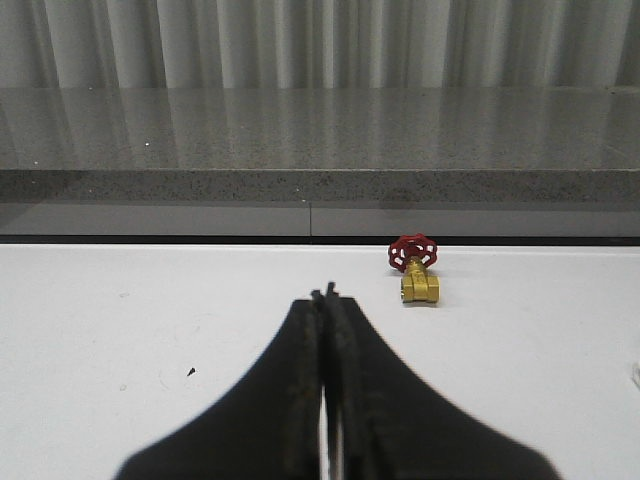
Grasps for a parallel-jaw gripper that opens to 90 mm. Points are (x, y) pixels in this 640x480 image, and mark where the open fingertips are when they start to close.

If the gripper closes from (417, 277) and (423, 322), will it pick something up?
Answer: No

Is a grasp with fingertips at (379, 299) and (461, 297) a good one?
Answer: Yes

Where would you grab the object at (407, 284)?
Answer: [[379, 262], [446, 264]]

